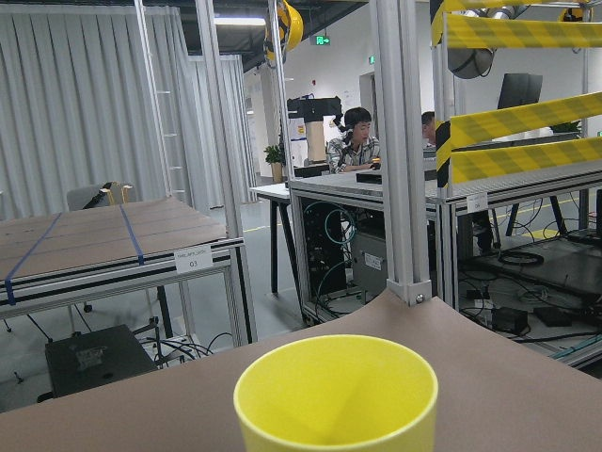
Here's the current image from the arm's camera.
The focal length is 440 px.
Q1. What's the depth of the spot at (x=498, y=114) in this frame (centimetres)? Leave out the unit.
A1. 131

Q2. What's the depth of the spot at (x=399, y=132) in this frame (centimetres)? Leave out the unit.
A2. 41

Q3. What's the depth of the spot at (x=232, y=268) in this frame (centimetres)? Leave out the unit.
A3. 100

